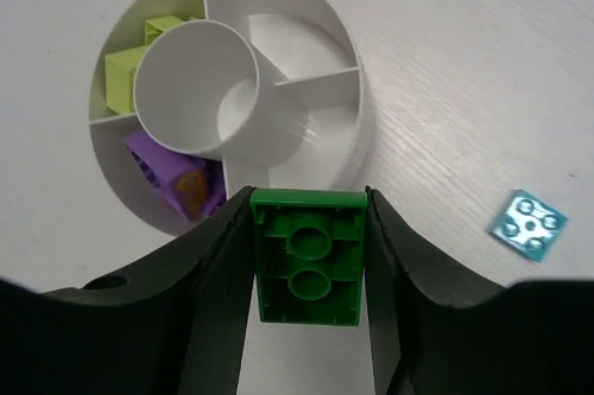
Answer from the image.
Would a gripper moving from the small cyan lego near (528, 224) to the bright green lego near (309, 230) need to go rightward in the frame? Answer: No
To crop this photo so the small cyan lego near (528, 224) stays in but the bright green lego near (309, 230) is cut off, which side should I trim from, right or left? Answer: Left
